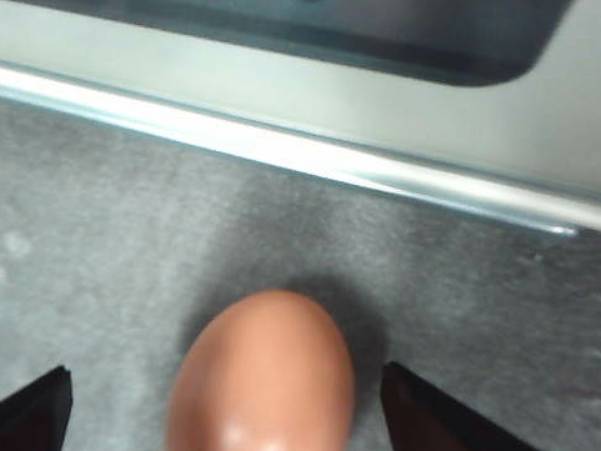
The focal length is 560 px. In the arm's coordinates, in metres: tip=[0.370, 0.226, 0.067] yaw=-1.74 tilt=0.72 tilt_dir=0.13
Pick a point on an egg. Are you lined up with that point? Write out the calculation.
Egg: pixel (260, 415)
Where the gripper would land, going straight down: (236, 384)
Gap right in the image ≈ 0.005 m
Gap up in the image ≈ -0.007 m
Image right, in the arm's axes = (cos(yaw), sin(yaw)) = (cos(-1.74), sin(-1.74)) = (-0.168, -0.986)
Image up, in the arm's axes = (-sin(yaw), cos(yaw)) = (0.986, -0.168)
Move = gap right × image right + gap up × image up = 0.005 × (-0.168, -0.986) + (-0.007) × (0.986, -0.168) = (-0.008, -0.004) m
New position = tip + move = (0.370, 0.226) + (-0.008, -0.004) = (0.362, 0.222) m
Length of the move = √((-0.008)² + (-0.004)²) = 0.009 m
Lined up (within 0.02 m)? 0.009 < 0.02, so yes
